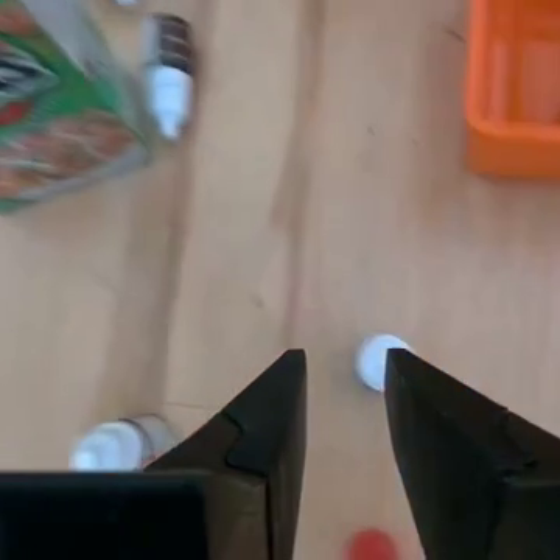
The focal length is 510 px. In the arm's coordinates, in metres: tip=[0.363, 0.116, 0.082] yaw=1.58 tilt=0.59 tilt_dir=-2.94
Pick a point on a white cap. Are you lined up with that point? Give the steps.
White cap: at (371, 358)
Where the gripper would land: (351, 381)
Gap right in the picture ≈ 0.007 m
Gap up in the picture ≈ 0.006 m
Picture right, in the arm's axes = (cos(yaw), sin(yaw)) = (cos(1.58), sin(1.58)) = (-0.009, 1.000)
Picture up, in the arm's axes = (-sin(yaw), cos(yaw)) = (-1.000, -0.009)
Move = gap right · picture right + gap up · picture up = 0.007 · (-0.009, 1.000) + 0.006 · (-1.000, -0.009) = (-0.006, 0.007) m
New position = tip + move = (0.363, 0.116) + (-0.006, 0.007) = (0.357, 0.123) m
Distance to move = √((-0.006)² + 0.007²) = 0.009 m
Lined up (within 0.02 m)? 0.009 < 0.02, so yes
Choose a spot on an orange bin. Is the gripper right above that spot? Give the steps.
Orange bin: at (543, 41)
Where the gripper would land: (351, 381)
Gap right in the picture ≈ 0.081 m
Gap up in the picture ≈ 0.135 m
Picture right, in the arm's axes = (cos(yaw), sin(yaw)) = (cos(1.58), sin(1.58)) = (-0.009, 1.000)
Picture up, in the arm's axes = (-sin(yaw), cos(yaw)) = (-1.000, -0.009)
Move = gap right · picture right + gap up · picture up = 0.081 · (-0.009, 1.000) + 0.135 · (-1.000, -0.009) = (-0.136, 0.080) m
New position = tip + move = (0.363, 0.116) + (-0.136, 0.080) = (0.227, 0.196) m
Distance to move = √((-0.136)² + 0.080²) = 0.158 m
Lined up (within 0.02 m)? 0.158 ≥ 0.02, so no
